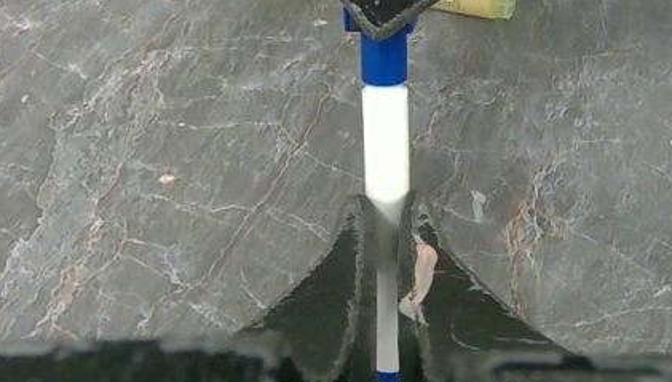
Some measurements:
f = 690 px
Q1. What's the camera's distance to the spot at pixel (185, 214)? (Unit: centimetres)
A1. About 20.9 centimetres.

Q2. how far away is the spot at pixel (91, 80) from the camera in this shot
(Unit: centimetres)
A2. Maybe 24.9 centimetres.

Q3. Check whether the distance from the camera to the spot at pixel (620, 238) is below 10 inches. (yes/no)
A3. Yes.

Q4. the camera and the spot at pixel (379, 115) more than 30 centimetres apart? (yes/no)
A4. No.

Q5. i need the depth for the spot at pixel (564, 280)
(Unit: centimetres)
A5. It's roughly 16.9 centimetres from the lens.

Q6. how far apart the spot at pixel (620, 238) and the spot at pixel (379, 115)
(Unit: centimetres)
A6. 8.0 centimetres or so.

